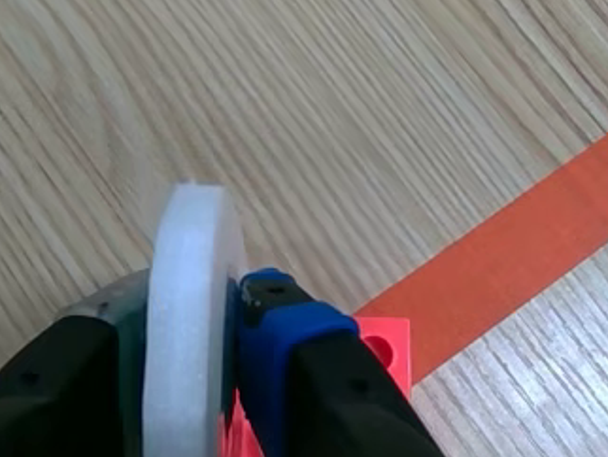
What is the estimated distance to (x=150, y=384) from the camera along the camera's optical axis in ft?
0.29

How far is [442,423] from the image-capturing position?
0.16 metres

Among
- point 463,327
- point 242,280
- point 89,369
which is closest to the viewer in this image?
point 89,369

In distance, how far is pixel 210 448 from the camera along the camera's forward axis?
90mm

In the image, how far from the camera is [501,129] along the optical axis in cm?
17.8

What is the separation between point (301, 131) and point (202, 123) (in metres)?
0.02

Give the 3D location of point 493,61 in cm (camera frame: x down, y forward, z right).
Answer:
(-4.0, 18.2, 4.6)

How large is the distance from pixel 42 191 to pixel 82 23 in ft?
0.14

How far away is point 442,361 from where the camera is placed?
16.2 centimetres

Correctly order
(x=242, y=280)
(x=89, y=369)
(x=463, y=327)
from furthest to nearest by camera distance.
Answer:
(x=463, y=327) → (x=242, y=280) → (x=89, y=369)

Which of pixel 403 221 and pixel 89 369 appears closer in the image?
pixel 89 369

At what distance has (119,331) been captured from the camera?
10.4 centimetres

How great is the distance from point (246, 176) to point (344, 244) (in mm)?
27

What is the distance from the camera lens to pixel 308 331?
103mm

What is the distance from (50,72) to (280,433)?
0.11m

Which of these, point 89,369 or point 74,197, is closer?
point 89,369

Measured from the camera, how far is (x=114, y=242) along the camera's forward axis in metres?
0.16

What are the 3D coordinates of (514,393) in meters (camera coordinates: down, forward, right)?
(0.036, 0.161, 0.046)

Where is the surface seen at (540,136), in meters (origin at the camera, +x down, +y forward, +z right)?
(-0.021, 0.178, 0.056)

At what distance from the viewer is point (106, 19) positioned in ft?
0.59

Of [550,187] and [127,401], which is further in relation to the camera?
[550,187]

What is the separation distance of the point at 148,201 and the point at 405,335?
65 mm
